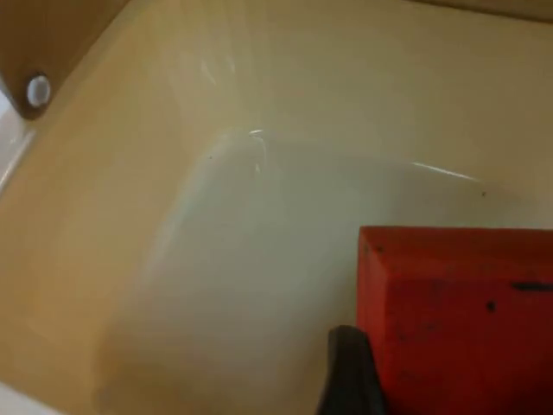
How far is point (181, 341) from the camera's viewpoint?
0.303m

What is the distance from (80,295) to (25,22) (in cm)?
14.6

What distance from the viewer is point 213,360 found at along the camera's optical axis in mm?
296

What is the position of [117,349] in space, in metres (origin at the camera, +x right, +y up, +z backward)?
(-0.090, -0.073, -0.302)

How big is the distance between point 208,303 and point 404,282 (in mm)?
231

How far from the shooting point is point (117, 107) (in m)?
0.278

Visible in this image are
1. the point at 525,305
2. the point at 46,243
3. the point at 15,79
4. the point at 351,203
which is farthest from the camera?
the point at 351,203

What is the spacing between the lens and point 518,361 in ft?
0.309

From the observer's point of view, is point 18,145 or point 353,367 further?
point 18,145

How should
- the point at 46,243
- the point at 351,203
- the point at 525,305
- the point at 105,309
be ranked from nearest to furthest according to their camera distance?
the point at 525,305, the point at 46,243, the point at 105,309, the point at 351,203

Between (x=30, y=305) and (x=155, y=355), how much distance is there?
7.3 cm

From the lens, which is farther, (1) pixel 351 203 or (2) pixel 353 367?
(1) pixel 351 203

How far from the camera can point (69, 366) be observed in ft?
0.927

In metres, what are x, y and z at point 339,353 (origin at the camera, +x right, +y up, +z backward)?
(0.012, -0.025, -0.101)

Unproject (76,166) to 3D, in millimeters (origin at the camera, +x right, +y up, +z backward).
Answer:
(-99, 28, -263)

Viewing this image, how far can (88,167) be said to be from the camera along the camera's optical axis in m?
0.271

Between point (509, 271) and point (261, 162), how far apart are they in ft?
0.905

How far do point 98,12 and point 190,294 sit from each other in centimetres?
16.0

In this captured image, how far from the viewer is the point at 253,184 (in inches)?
13.94

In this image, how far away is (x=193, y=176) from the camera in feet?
1.161

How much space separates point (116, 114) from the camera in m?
0.278

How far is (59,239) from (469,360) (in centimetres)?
22.3

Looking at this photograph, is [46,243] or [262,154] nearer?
[46,243]
